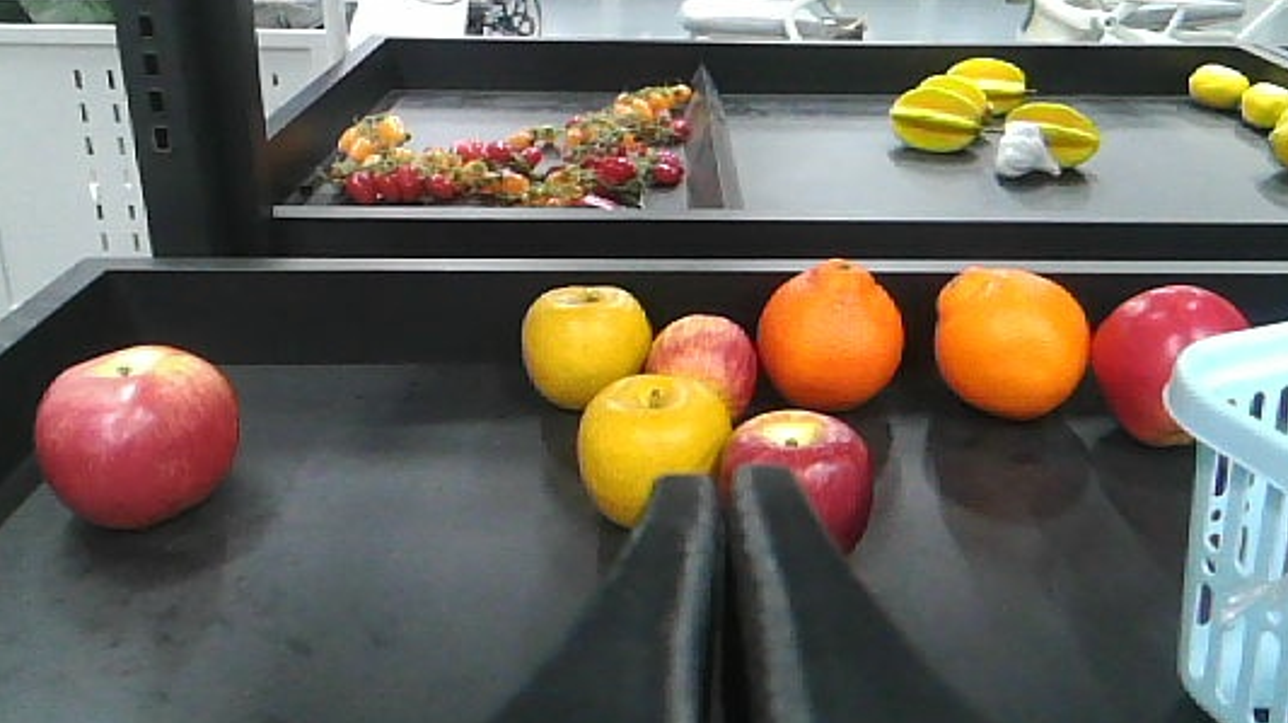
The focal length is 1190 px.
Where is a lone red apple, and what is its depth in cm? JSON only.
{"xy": [136, 434], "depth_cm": 59.0}
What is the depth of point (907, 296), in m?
0.82
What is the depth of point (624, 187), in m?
1.17
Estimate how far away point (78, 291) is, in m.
0.75
